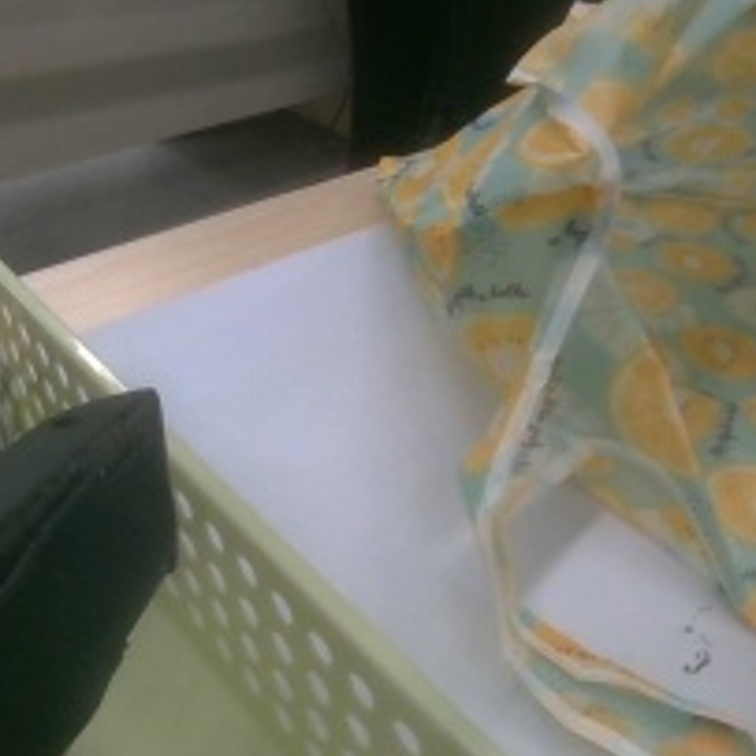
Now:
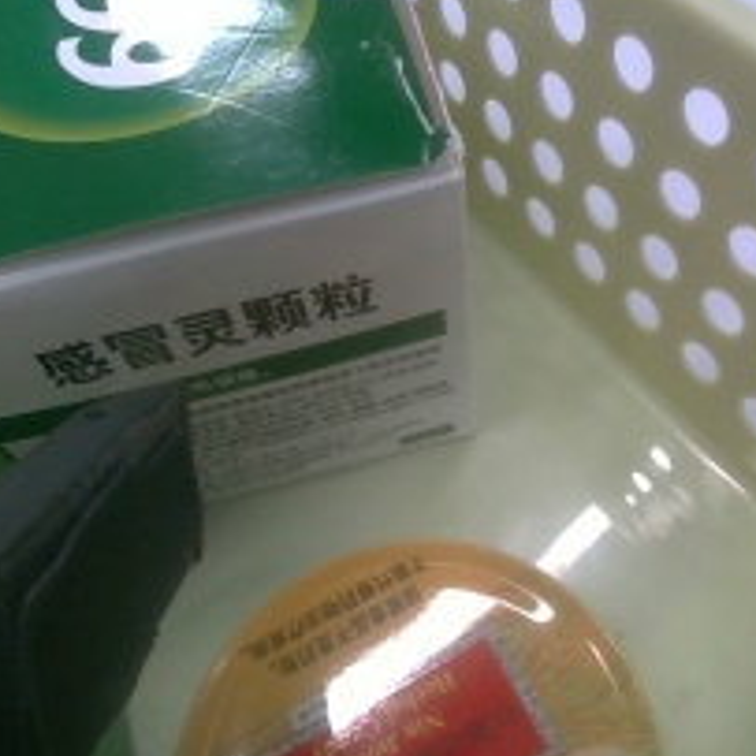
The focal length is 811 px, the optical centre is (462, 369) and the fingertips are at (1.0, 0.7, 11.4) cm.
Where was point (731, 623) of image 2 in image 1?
[174, 749]
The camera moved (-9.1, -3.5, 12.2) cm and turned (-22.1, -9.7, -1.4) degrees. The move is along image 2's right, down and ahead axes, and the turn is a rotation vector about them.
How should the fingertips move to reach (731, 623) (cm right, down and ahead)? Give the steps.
Match in image 1: (174, 749)
Lens distortion: small
Corrected for the turn = (174, 749) rotated by (22.1, 9.7, 1.4) degrees = (337, 399)
Shift in x = 337 − 731 = -394 px
Pixels from centre = 337 − 462 = -125 px
Depth = (focal length × move right − pixels from centre × move ahead) / shift = (811 × (-9.1) − (-125) × 12.2) / (-394) = (-7380.1 − (-1525)) / (-394) = -5855.1 / (-394) = 14.9 cm
Right of the camera = (x − centre x) × depth / focal length = (731 − 462) × 14.9 / 811 = 4.9 cm
Down from the camera = (y − centre y) × depth / focal length = (623 − 369) × 14.9 / 811 = 4.7 cm
Offset = (right, down, depth) − fingertips = (4.9, 4.7, 14.9) − (1.0, 0.7, 11.4) = (3.9, 4.0, 3.5) cm
Between the fingers? no
